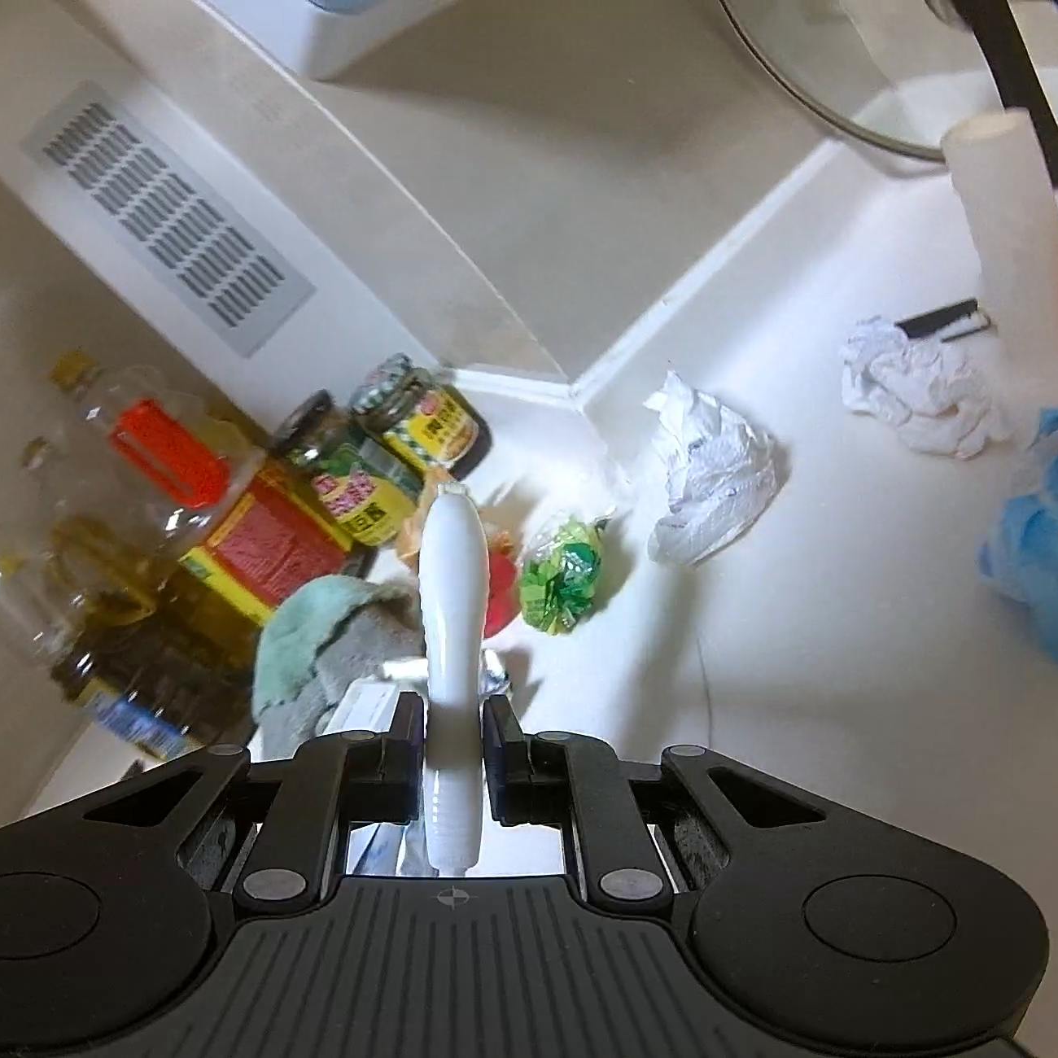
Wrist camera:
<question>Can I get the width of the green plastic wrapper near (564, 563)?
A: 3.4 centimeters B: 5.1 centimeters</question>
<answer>A</answer>
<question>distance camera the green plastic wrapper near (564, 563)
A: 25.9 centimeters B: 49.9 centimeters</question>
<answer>A</answer>
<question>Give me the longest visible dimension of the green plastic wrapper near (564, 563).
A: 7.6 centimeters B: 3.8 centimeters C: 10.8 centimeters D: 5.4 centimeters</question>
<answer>D</answer>
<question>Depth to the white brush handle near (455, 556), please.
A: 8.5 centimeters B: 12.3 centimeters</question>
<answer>B</answer>
